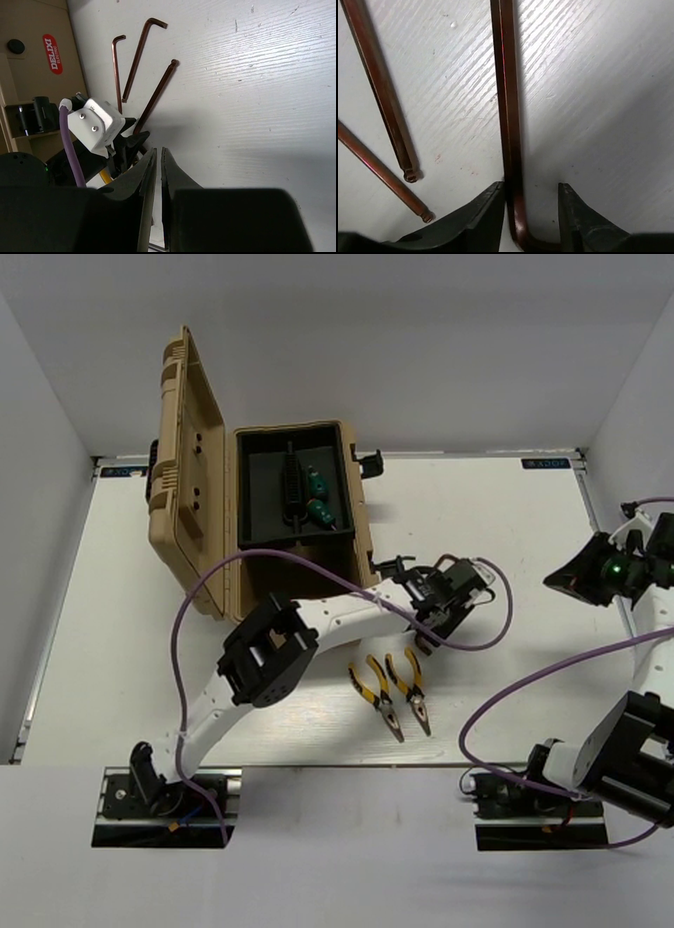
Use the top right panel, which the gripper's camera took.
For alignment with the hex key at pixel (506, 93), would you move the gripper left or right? Left
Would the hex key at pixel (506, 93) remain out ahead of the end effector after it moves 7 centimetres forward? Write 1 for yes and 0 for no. 0
